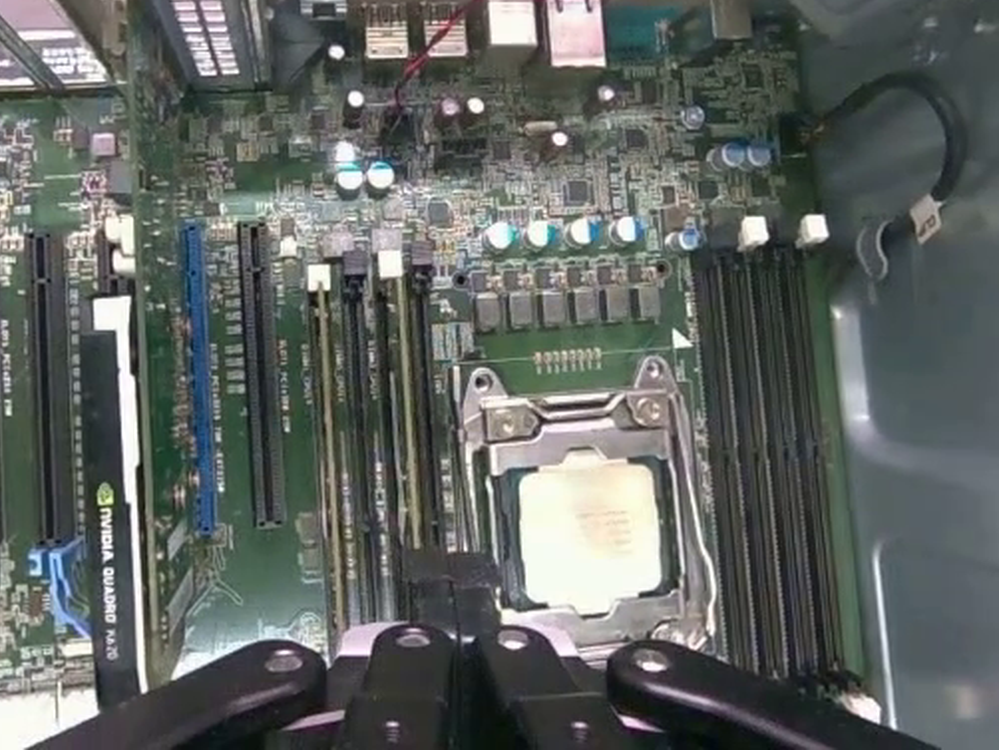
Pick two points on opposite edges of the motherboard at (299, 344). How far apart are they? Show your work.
Real span ≈ 17.0 cm
Endpoints: (277, 93), (327, 652)
Span in pixels = √((327 - 277)² + (652 - 93)²) = 561 px
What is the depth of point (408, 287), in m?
0.241
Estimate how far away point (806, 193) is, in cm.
26.3
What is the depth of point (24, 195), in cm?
23.6
